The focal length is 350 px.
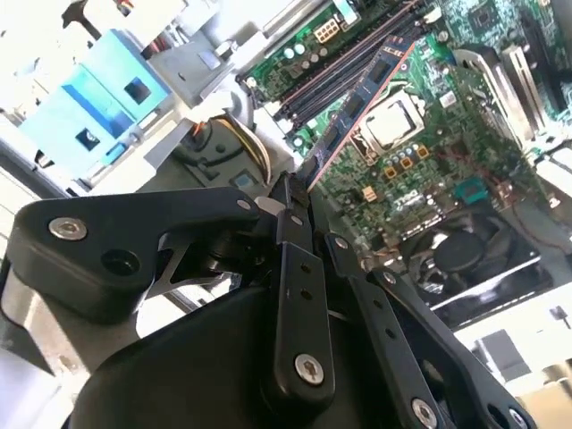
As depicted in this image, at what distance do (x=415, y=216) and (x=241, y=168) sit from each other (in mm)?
201

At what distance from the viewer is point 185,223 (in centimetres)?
8.8

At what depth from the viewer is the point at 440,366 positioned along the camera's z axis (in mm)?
90

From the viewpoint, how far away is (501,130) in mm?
292

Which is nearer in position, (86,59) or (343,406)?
(343,406)

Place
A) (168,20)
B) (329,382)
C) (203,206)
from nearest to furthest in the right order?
1. (329,382)
2. (203,206)
3. (168,20)

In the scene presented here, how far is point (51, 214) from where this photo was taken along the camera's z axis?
6.9cm

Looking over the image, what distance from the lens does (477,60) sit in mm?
260

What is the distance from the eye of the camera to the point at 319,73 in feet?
0.99

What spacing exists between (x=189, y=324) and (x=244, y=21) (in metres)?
0.32

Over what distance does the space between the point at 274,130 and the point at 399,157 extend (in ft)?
0.43

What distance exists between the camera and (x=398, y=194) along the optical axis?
1.264 feet

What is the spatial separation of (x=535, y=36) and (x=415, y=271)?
0.23 meters

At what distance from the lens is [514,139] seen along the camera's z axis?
0.28 m

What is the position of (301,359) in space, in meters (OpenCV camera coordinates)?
(0.003, 0.027, 0.065)

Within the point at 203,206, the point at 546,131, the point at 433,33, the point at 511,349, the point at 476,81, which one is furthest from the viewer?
the point at 511,349

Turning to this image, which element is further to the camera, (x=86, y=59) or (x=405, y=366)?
(x=86, y=59)

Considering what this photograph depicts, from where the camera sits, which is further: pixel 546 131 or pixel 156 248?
pixel 546 131

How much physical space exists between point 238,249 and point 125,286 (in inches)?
1.80

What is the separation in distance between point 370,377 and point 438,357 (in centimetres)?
2.9

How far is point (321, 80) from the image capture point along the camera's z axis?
1.044 ft

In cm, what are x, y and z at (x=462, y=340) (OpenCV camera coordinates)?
(13.6, 9.7, 26.9)

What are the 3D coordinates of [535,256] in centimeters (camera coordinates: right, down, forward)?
(18.1, 3.1, 25.2)
